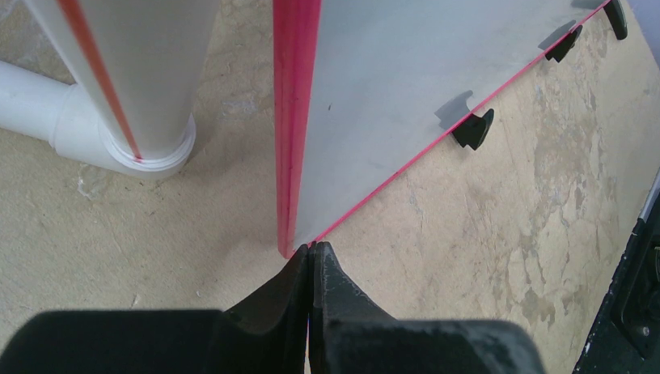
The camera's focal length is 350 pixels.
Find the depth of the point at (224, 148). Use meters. 0.193 metres.
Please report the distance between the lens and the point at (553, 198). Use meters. 0.322 metres.
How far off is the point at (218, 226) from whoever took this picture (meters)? 0.187 metres.
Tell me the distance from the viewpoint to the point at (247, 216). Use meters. 0.194 metres.
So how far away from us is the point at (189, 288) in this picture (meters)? 0.177 metres.
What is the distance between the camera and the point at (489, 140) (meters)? 0.290 metres.
